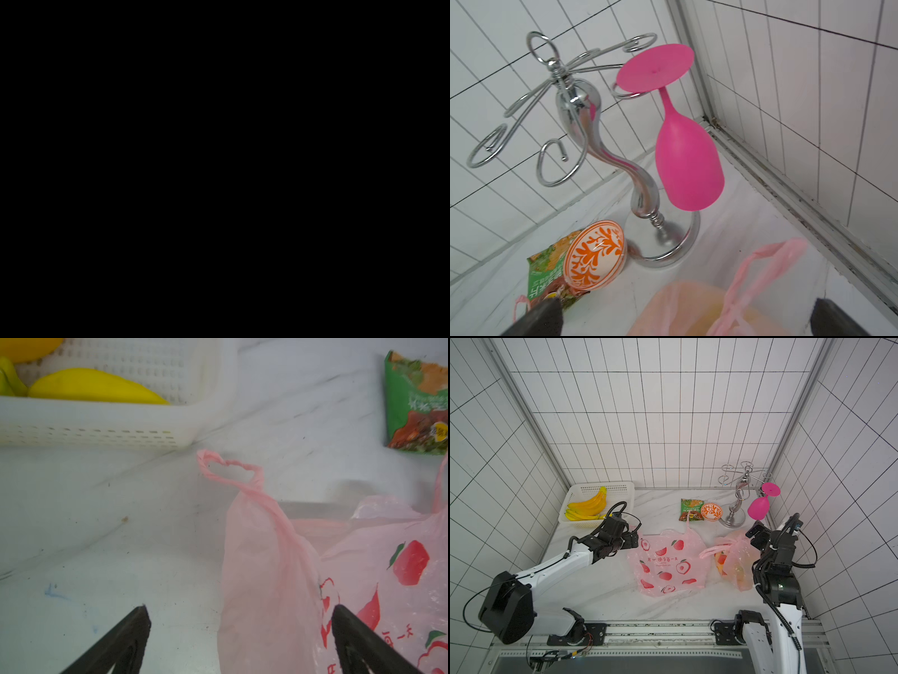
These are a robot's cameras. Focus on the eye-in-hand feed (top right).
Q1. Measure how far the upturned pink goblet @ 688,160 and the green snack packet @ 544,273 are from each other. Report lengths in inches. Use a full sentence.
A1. A string stretched from the upturned pink goblet @ 688,160 to the green snack packet @ 544,273 would measure 15.0 inches.

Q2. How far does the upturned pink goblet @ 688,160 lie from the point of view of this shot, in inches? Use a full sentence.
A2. The image puts the upturned pink goblet @ 688,160 at a depth of 11.3 inches.

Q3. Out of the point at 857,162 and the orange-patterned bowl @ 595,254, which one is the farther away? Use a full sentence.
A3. In terms of distance to the camera, between the point at 857,162 and the orange-patterned bowl @ 595,254 the larger belongs to the orange-patterned bowl @ 595,254.

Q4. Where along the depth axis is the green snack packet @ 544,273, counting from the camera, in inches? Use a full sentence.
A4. The estimated depth of the green snack packet @ 544,273 from the camera is 19.4 inches.

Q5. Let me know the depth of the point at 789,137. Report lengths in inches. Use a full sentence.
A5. Relative to the camera, the point at 789,137 sits at a depth of 15.9 inches.

